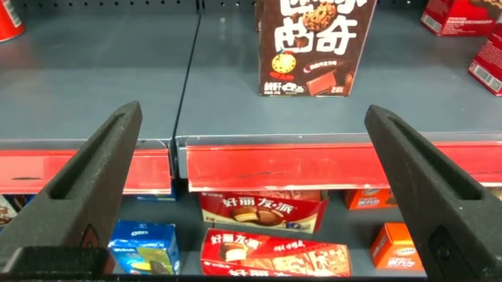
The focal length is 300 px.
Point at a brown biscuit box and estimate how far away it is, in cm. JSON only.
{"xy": [317, 27], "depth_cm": 25.1}
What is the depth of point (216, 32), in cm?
42.4
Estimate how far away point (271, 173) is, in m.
0.256
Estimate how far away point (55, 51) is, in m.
0.383
